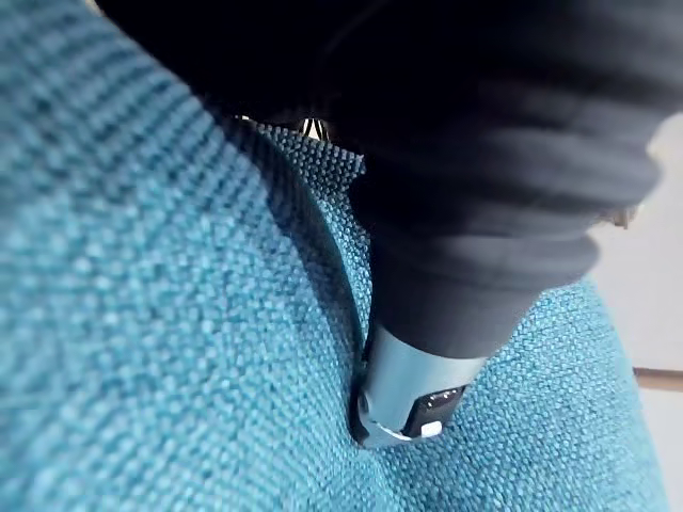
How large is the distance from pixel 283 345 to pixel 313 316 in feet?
0.037

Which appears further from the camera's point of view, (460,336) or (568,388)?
(568,388)

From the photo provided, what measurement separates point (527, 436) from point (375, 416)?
0.057m

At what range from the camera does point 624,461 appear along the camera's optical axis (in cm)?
11.5

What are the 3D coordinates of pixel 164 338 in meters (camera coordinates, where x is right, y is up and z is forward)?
(-0.027, -0.011, 0.047)

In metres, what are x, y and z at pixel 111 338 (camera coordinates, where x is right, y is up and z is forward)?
(-0.031, -0.009, 0.042)

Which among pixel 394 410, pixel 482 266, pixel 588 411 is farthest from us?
pixel 588 411

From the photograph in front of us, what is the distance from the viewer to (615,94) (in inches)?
1.71

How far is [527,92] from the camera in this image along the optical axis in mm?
45

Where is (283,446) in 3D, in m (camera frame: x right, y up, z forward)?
(-0.014, -0.037, 0.066)

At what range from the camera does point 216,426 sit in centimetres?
5.2

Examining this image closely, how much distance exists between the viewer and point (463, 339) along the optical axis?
70 mm

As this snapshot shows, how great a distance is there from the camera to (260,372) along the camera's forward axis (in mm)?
62

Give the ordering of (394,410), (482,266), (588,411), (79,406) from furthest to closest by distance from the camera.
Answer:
(588,411), (394,410), (482,266), (79,406)

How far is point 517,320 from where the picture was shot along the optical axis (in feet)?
0.231

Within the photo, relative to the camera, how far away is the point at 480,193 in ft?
0.177

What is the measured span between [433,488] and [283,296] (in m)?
0.080

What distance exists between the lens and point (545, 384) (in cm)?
11.5

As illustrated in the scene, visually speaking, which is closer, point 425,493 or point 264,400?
point 264,400

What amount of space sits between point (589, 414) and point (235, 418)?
0.405 feet

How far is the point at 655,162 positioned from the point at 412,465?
0.099 meters

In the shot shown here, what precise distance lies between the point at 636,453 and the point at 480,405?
2.69 inches

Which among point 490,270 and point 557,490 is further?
point 557,490
